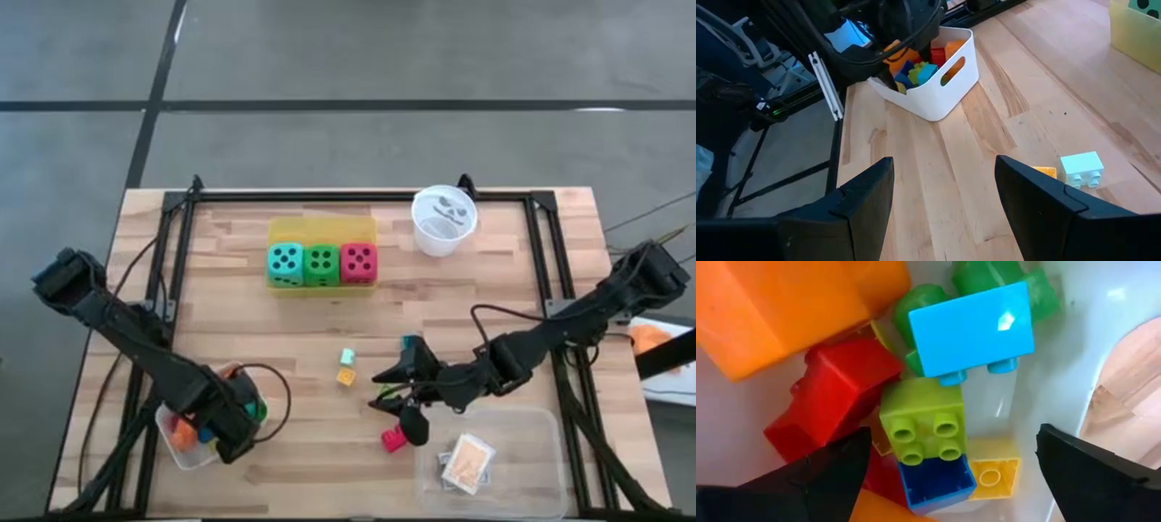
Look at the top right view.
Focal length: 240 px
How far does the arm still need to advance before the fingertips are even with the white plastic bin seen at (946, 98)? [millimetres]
239 mm
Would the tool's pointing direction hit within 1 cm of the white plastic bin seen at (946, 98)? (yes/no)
no
